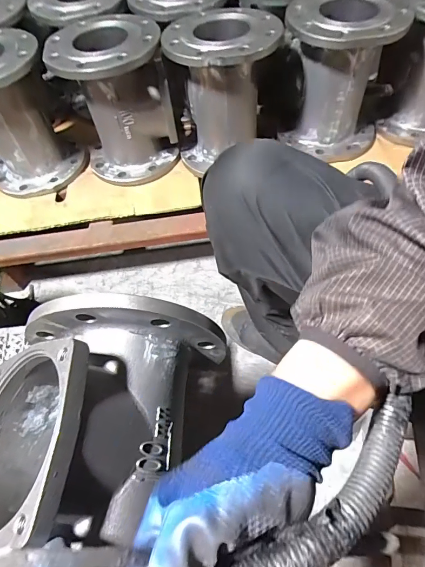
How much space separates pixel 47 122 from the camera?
747 mm

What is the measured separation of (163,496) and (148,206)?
639mm

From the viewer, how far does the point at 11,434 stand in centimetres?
35.0

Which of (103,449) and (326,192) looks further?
(326,192)

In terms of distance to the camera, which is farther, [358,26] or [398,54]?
[398,54]

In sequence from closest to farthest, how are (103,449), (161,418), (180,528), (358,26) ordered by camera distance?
(180,528) → (103,449) → (161,418) → (358,26)

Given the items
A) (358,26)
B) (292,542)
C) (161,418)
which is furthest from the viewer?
(358,26)

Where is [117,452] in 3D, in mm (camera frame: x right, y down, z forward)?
(-76, 133, 284)

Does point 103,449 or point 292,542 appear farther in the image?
point 103,449

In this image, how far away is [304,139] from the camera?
0.800 metres

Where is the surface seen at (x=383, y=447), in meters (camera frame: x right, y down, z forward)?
(0.106, 0.102, 0.224)

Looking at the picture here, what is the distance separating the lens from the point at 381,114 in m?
0.854

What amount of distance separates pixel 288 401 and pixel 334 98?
0.689 metres

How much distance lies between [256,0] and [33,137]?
0.515 m

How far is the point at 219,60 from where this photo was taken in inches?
22.75

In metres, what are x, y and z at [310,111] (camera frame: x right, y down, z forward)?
(0.206, -0.360, 0.751)

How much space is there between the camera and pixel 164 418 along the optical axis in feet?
1.072

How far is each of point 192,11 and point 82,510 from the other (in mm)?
797

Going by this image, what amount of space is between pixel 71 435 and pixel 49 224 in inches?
22.71

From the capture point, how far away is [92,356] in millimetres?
329

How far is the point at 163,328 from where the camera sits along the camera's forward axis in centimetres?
34.5

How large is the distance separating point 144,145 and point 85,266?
1.023ft

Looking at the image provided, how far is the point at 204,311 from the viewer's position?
78.2 cm
